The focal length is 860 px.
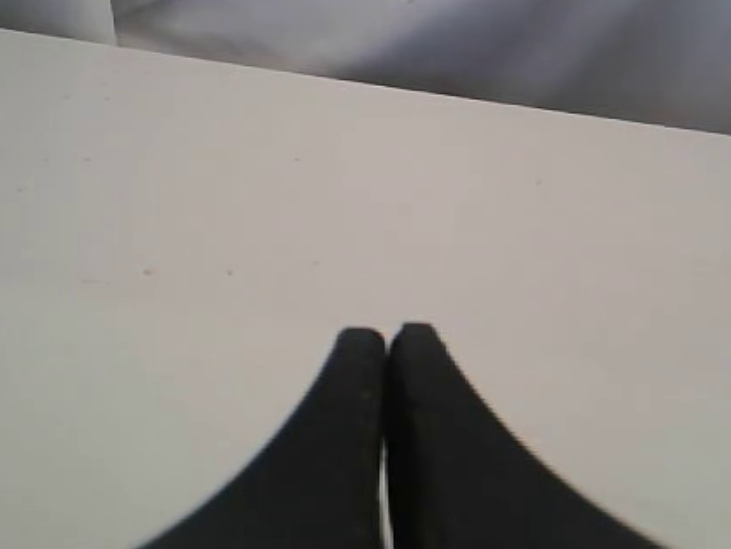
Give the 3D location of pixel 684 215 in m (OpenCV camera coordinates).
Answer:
(0.209, -0.038, 0.560)

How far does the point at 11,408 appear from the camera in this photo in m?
0.374

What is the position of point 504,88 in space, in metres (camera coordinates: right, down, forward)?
(0.140, -0.187, 0.849)

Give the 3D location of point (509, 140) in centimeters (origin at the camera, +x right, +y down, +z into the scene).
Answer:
(10.7, -9.9, 62.7)

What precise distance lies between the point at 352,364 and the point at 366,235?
1.324 ft

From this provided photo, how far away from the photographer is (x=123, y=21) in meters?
0.870

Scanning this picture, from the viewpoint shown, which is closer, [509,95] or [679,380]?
[679,380]

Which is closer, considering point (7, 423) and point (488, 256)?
point (7, 423)

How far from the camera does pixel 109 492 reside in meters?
0.343

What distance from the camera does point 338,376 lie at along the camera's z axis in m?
0.101

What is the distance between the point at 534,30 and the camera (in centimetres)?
81.4

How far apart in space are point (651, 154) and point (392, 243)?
0.245 m

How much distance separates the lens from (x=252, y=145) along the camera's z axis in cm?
58.6

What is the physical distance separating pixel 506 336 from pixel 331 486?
0.371 m

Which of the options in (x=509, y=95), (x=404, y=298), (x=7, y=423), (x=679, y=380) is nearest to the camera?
(x=7, y=423)

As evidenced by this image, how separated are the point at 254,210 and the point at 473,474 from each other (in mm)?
447

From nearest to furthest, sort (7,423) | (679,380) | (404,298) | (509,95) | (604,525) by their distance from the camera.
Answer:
(604,525) < (7,423) < (679,380) < (404,298) < (509,95)

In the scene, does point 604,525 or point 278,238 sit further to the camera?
point 278,238

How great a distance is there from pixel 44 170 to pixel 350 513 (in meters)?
0.507

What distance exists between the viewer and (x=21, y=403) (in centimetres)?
37.7

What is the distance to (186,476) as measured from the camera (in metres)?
0.353

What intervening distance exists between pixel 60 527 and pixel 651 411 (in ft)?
0.841

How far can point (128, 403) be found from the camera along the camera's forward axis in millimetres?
382
